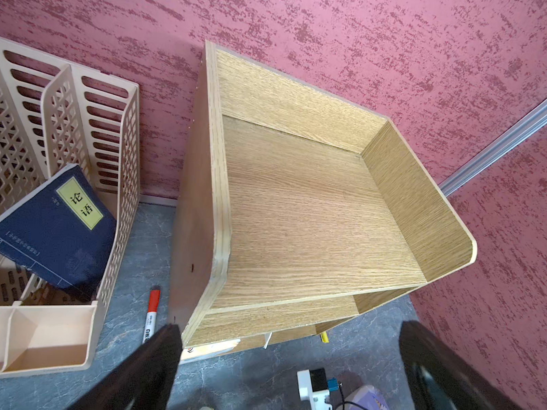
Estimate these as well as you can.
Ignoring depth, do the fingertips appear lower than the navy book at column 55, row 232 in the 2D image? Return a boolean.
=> True.
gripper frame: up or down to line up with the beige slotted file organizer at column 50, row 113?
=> To aim directly at the beige slotted file organizer at column 50, row 113, the end effector must shift, in its own frame, up.
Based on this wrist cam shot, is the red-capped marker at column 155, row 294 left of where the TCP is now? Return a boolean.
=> true
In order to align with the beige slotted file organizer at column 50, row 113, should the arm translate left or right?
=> From the hand's current position, the beige slotted file organizer at column 50, row 113 is to the left.
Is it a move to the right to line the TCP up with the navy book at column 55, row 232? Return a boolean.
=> false
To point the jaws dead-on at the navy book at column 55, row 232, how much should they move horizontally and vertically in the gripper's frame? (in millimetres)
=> In the gripper's own frame, pointing the fingers straight at the navy book at column 55, row 232 calls for a shift of 346 millimetres left and 100 millimetres down.
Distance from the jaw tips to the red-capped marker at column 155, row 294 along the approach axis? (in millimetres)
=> Depth-wise, along the approach, the red-capped marker at column 155, row 294 lies in front of the fingers by 256 millimetres.
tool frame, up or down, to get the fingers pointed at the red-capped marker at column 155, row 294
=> In the gripper frame, pointing straight at the red-capped marker at column 155, row 294 requires the gripper to move down.
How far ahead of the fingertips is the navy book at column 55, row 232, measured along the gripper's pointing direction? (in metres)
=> Projected onto the approach axis, the distance from the fingertips to the navy book at column 55, row 232 comes to 0.220 metres.
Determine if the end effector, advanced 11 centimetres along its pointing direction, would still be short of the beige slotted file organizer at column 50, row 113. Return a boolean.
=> true
